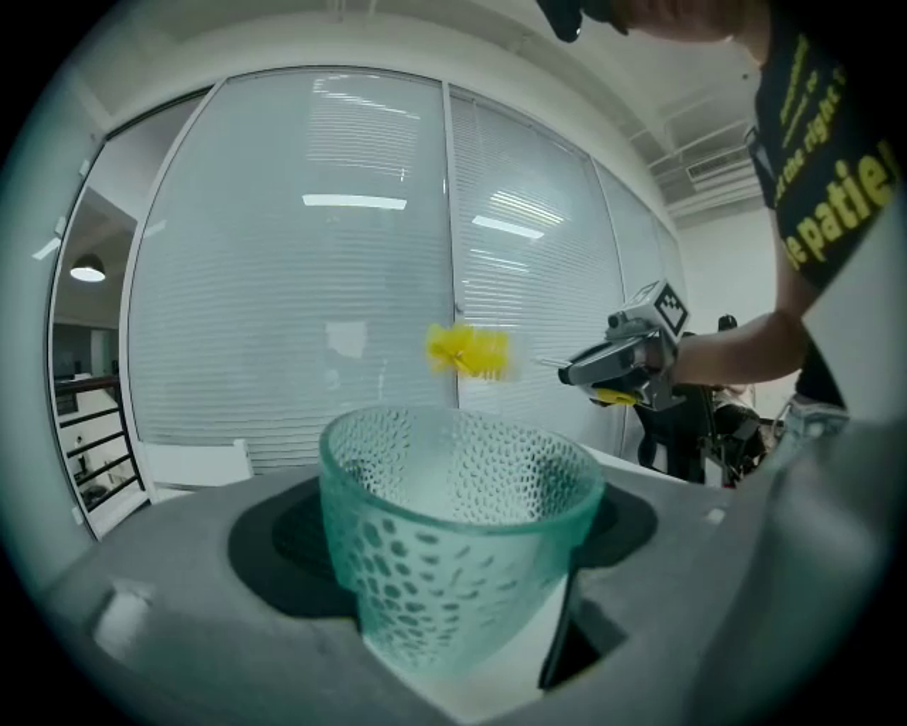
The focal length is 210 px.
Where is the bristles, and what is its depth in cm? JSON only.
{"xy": [466, 349], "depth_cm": 22.8}
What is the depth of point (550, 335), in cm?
81.6
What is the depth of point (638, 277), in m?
1.159
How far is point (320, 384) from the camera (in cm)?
51.4
